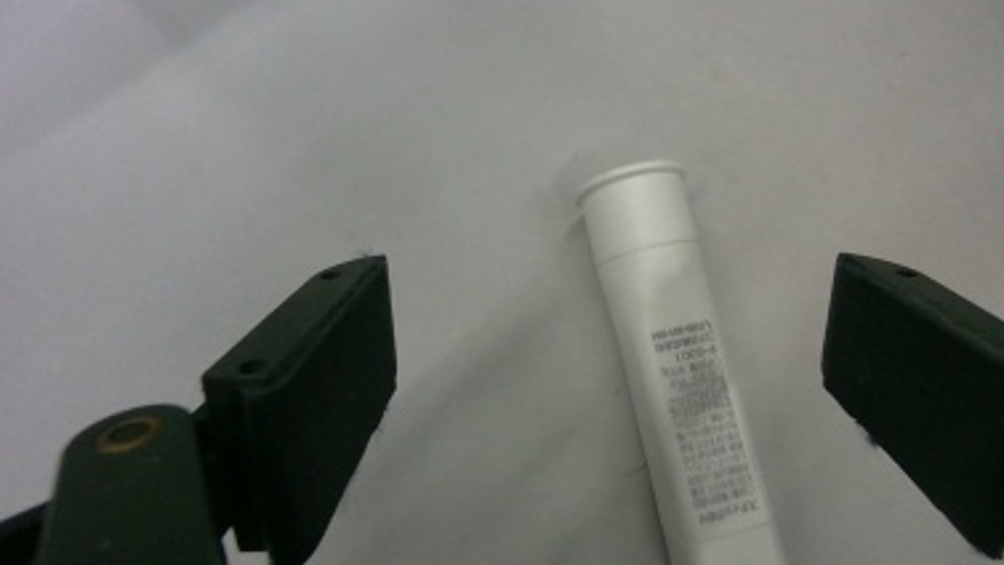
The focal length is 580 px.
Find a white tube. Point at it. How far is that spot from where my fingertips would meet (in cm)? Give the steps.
Where the fingertips would meet: at (613, 284), depth ~ 11.4 cm
White tube: at (720, 531), depth ~ 11.1 cm
Ahead = object depth - fingertip depth = 11.1 - 11.4 = -0.3 cm
Right of the fingertips ~ 2.0 cm
Down from the fingertips ~ 4.7 cm
Distance = sqrt(ahead**2 + right**2 + down**2) = sqrt((-0.3)**2 + 2.0**2 + 4.7**2) = 5.1 cm
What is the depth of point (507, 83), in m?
0.158
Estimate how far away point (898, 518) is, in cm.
13.4
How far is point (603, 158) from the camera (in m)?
0.154
